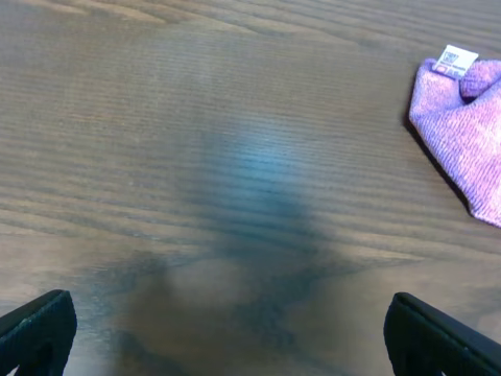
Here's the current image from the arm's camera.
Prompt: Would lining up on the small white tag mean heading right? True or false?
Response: true

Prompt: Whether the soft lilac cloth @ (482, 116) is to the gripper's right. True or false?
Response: true

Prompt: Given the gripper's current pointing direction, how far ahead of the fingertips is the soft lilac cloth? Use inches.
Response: 6.1 inches

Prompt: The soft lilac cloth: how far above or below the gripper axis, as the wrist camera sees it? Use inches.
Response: up 0.6 inches

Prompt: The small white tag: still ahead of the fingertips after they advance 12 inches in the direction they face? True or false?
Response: false

